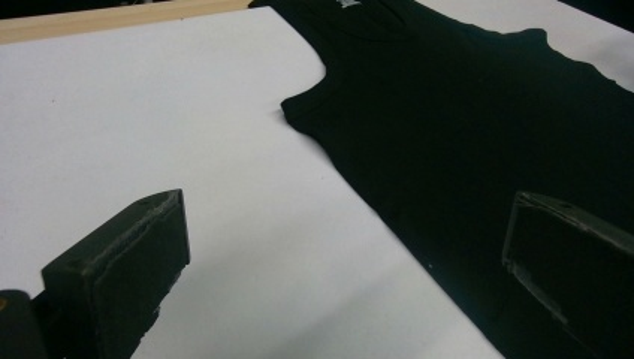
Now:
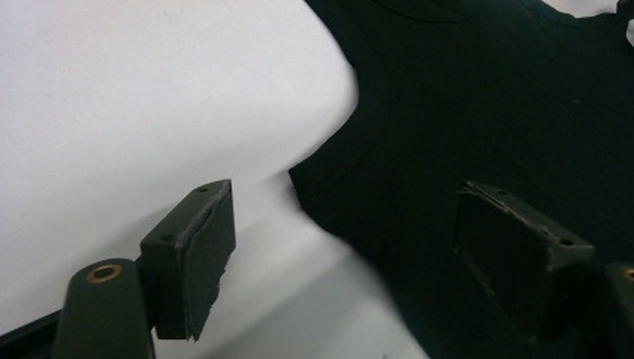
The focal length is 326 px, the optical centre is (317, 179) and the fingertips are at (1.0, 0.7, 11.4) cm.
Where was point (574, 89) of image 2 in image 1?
[483, 74]
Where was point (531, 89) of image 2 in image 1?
[448, 75]
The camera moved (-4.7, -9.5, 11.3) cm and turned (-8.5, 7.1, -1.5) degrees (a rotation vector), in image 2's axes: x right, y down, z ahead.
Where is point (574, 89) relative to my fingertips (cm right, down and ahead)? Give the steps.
Same point in image 1: (483, 74)
Lens distortion: small
Corrected for the turn = (483, 74) rotated by (8.5, -7.1, 1.5) degrees = (446, 29)
Shift in x = 446 - 574 = -128 px
Pixels from centre = 446 - 317 = 129 px
Depth = (focal length · move right - pixels from centre · move ahead) / shift = (326 · (-4.7) - 129 · 11.3) / (-128) = (-1532.2 - 1457.7) / (-128) = -2989.9 / (-128) = 23.4 cm
Right of the camera ≈ 18.7 cm
Down from the camera ≈ -6.6 cm
Offset = (right, down, depth) - fingertips = (18.7, -6.6, 23.4) - (1.0, 0.7, 11.4) = (17.7, -7.3, 12.0) cm
Would closing now pinch that exact spot? no
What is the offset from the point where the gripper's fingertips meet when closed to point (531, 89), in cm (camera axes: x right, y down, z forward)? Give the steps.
Same point in image 1: (448, 75)
Lens distortion: small
Corrected for the turn = (448, 75) rotated by (8.5, -7.1, 1.5) degrees = (413, 28)
Shift in x = 413 - 531 = -118 px
Pixels from centre = 413 - 317 = 96 px
Depth = (focal length · move right - pixels from centre · move ahead) / shift = (326 · (-4.7) - 96 · 11.3) / (-118) = (-1532.2 - 1084.8) / (-118) = -2617 / (-118) = 22.2 cm
Right of the camera ≈ 14.8 cm
Down from the camera ≈ -6.2 cm
Offset = (right, down, depth) - fingertips = (14.8, -6.2, 22.2) - (1.0, 0.7, 11.4) = (13.8, -6.9, 10.8) cm
Would closing now pinch that exact spot? no
